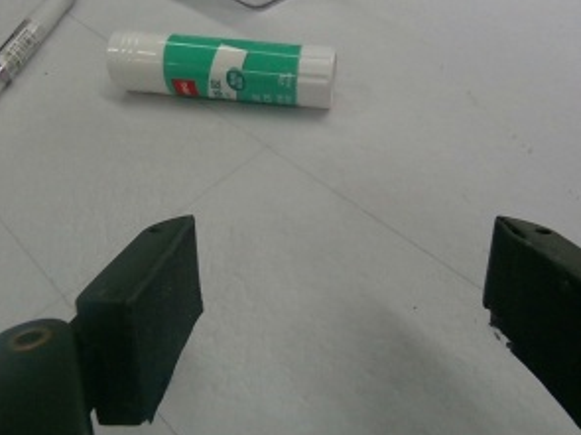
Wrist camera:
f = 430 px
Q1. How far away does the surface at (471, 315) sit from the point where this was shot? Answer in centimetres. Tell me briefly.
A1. Looking through the camera, the surface at (471, 315) is about 13.3 cm away.

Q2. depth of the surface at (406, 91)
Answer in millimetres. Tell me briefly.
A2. In this image, the depth of the surface at (406, 91) is roughly 197 mm.

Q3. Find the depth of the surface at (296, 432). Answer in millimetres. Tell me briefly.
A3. The surface at (296, 432) is at a depth of 115 mm.

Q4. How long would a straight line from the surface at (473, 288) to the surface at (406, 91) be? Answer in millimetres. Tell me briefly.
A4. Between the surface at (473, 288) and the surface at (406, 91), the distance is 101 mm.

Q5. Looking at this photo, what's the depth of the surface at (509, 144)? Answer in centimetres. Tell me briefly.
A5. The camera is separated from the surface at (509, 144) by 17.6 cm.

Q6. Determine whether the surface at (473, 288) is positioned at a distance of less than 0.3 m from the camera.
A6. Yes.

